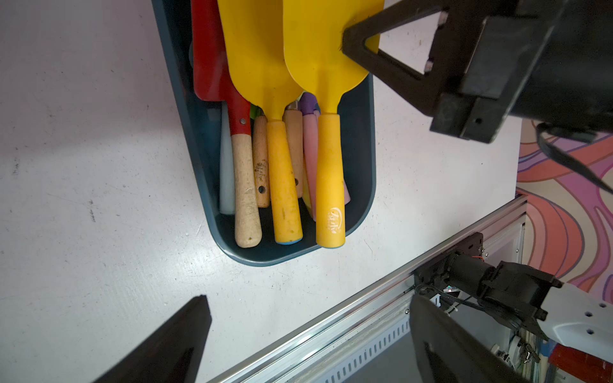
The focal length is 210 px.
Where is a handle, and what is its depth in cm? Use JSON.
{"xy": [286, 213], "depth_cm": 18.1}
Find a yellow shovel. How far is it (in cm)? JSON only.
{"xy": [316, 20], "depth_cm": 14.0}
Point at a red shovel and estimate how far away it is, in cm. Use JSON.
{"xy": [214, 86], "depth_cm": 17.5}
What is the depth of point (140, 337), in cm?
21.3
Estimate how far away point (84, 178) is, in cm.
17.5
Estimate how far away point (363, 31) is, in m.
0.135
